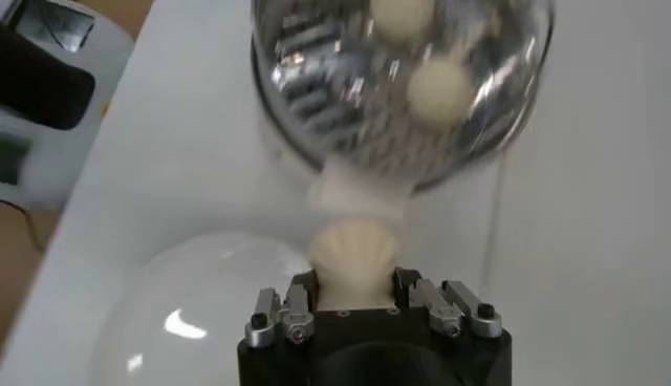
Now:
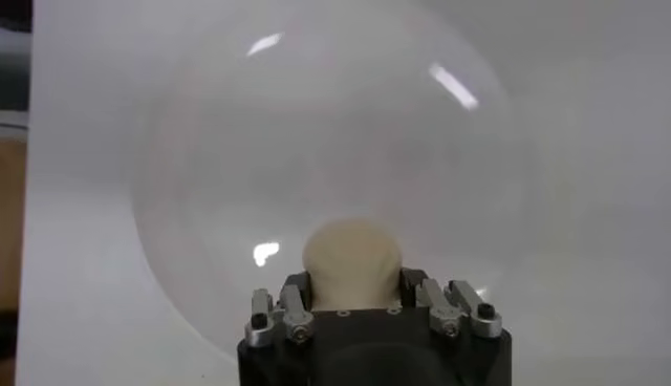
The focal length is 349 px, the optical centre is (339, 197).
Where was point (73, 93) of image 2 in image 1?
[66, 268]
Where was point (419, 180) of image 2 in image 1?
hidden
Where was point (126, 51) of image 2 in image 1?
[111, 246]
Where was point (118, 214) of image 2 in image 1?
[68, 357]
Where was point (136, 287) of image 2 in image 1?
out of view
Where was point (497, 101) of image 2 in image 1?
hidden
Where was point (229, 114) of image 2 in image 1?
[167, 302]
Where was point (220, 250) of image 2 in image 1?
out of view
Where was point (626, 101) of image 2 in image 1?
hidden
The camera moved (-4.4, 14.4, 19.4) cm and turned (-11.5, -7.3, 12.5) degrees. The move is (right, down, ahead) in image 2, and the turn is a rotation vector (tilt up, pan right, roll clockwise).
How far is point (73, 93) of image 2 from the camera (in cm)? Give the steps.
Match in image 1: (66, 268)
Lens distortion: small
Corrected for the turn = (66, 268) rotated by (11.5, 7.3, -12.5) degrees = (150, 241)
Parallax in y = 241 − 93 = 148 px
Pixels from centre = 241 − 197 = 44 px
Depth = (focal length × move down − pixels from centre × move ahead) / parallax = (349 × 14.4 − 44 × 19.4) / 148 = (5025.6 − 853.6) / 148 = 4172 / 148 = 28.2 cm
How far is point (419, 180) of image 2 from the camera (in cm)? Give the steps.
Match in image 1: hidden, so can't triangulate
Depth by eye ≈ 29.7 cm
